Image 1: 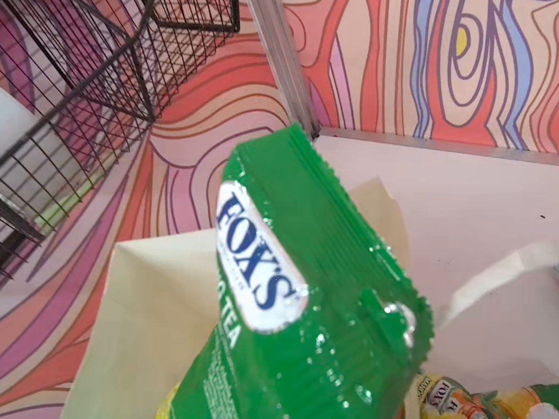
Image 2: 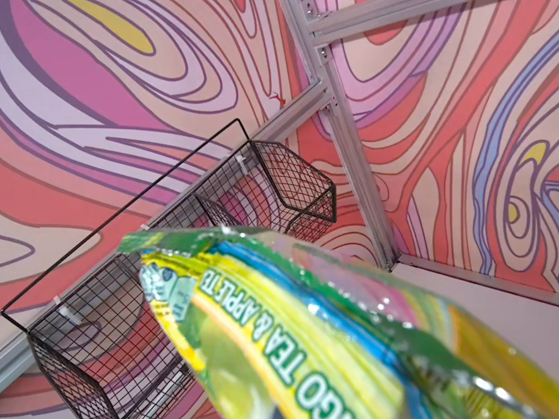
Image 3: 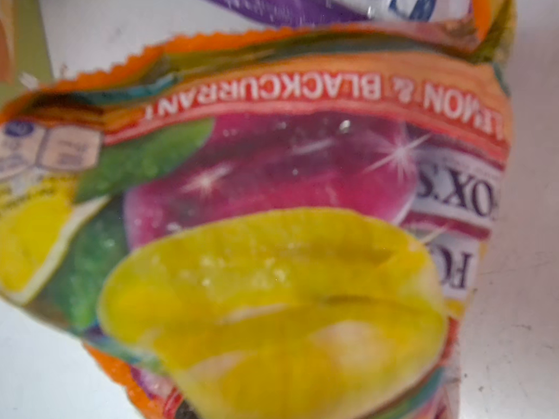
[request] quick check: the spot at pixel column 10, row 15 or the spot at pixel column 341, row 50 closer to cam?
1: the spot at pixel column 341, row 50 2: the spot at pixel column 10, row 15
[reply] 1
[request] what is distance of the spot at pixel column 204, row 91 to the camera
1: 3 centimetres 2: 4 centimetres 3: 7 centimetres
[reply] 3
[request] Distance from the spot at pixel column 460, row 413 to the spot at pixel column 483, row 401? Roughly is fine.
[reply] 1 centimetre
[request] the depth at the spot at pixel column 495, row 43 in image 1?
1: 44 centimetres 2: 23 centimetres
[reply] 1
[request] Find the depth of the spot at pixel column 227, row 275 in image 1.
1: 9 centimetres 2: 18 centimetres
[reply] 1
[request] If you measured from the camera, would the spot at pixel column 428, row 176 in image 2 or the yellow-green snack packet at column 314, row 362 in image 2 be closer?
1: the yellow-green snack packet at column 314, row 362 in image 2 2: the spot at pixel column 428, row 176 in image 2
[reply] 1
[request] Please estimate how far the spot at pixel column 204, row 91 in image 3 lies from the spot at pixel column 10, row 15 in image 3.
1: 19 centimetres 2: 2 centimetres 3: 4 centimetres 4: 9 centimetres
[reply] 1
